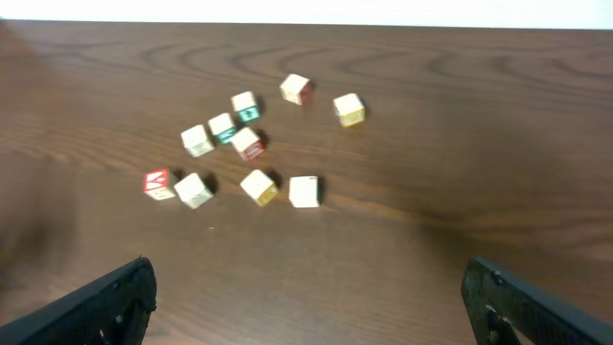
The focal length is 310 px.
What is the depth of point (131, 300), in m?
0.08
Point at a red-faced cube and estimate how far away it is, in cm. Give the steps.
Location: (160, 180)
Opposite edges: (144, 184), (173, 184)
Apparent size = 173 - 144 = 29 px
Actual size ≈ 3.8 cm
Distance = focal length × actual size / apparent size = 310 × 3.8 / 29 = 40.6 cm
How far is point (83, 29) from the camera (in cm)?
71.2
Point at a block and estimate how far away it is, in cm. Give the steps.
Location: (261, 188)
Opposite edges: (248, 175), (271, 199)
Apparent size = √((271 - 248)² + (199 - 175)²) = 33 px
Actual size ≈ 4.3 cm
Distance = focal length × actual size / apparent size = 310 × 4.3 / 33 = 40.4 cm
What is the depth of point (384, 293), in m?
0.33
